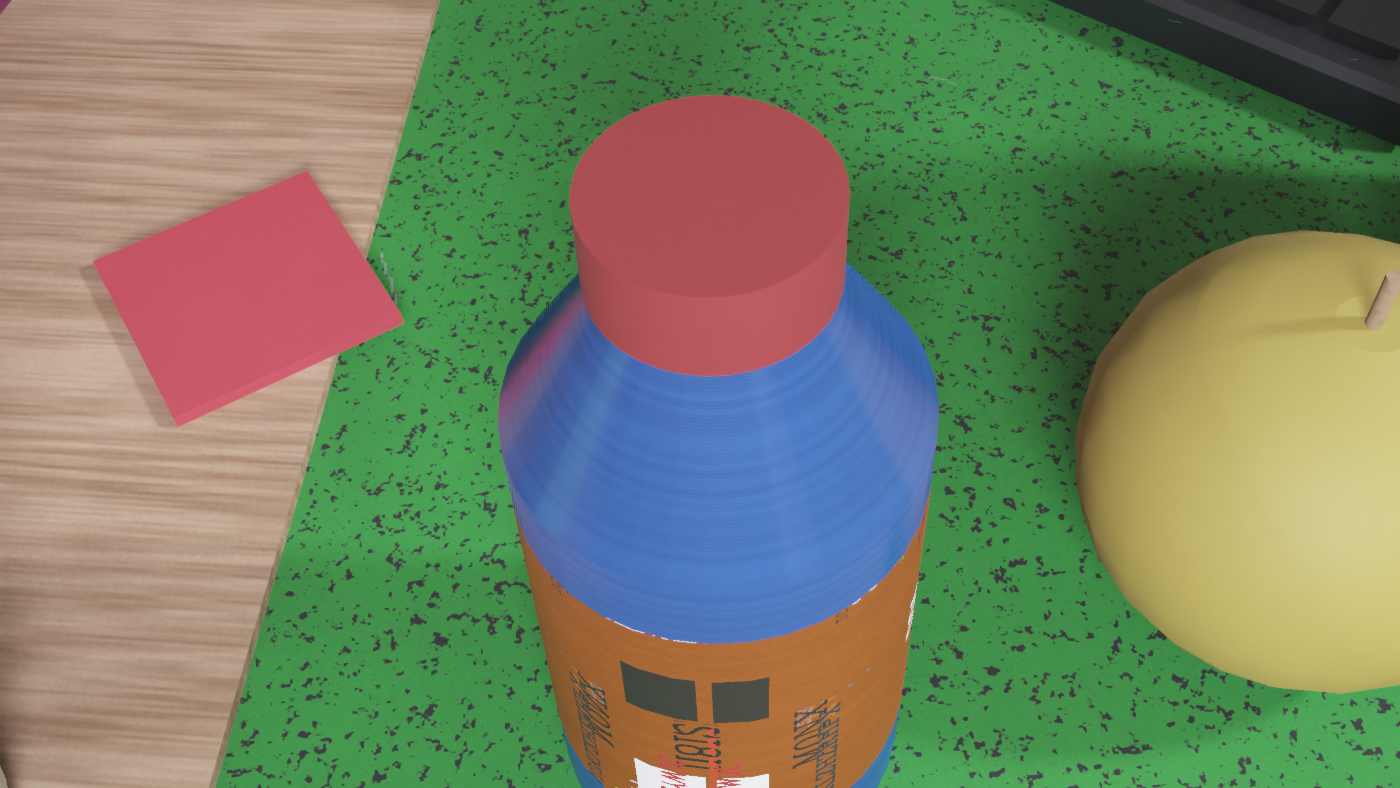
What's the camera's distance to the spot at (x=834, y=580)?
Roughly 19.4cm
Guess how far the tile at (x=245, y=296) is from the lens.
Roughly 32.5cm
Need depth of the spot at (x=124, y=350) from the camera.
Roughly 32.1cm
